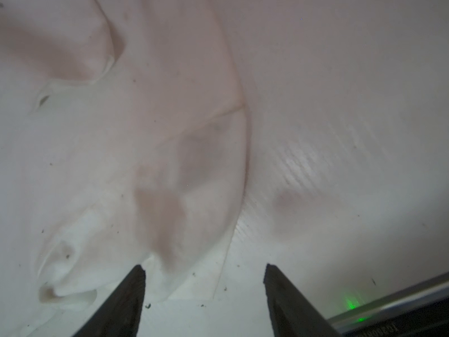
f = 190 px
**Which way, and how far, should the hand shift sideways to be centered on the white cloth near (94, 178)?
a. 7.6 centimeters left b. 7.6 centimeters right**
a

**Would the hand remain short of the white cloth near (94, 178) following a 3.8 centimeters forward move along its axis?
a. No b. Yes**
b

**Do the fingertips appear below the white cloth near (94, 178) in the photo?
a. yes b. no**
a

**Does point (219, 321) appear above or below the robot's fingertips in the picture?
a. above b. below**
b

